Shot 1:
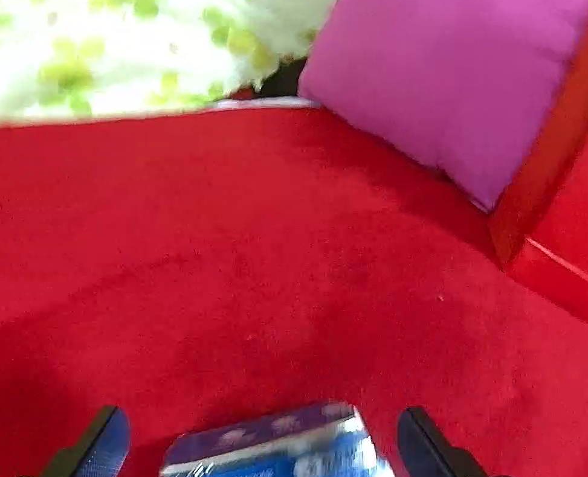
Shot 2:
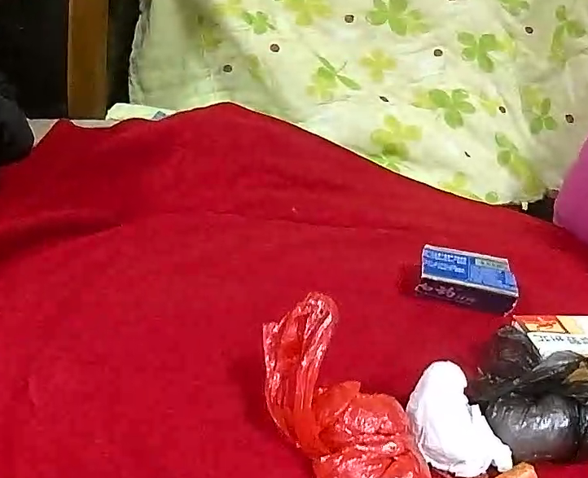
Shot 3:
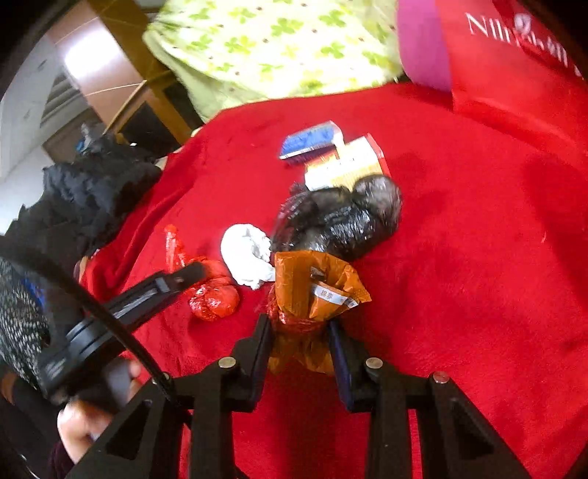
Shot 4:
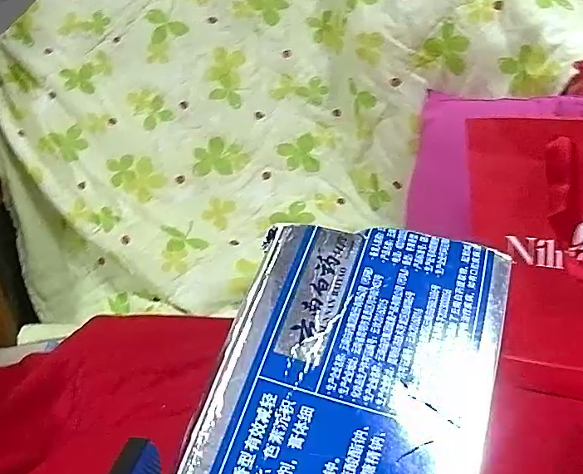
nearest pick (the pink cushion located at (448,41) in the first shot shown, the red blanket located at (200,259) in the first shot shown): red blanket
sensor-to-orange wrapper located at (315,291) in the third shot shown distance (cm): 11
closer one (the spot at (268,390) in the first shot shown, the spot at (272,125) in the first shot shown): spot at (268,390) in the first shot shown
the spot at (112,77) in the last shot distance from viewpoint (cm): 115
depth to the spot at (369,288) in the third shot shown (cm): 18
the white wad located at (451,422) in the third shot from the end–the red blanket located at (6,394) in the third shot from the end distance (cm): 29
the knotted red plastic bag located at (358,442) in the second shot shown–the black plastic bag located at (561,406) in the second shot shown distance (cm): 13
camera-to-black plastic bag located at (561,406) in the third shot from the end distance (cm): 26
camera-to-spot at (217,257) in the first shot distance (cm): 25
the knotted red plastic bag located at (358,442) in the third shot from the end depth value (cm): 24
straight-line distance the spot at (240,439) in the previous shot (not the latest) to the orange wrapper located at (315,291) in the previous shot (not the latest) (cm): 16
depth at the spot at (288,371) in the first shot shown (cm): 19
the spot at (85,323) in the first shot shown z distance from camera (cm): 19
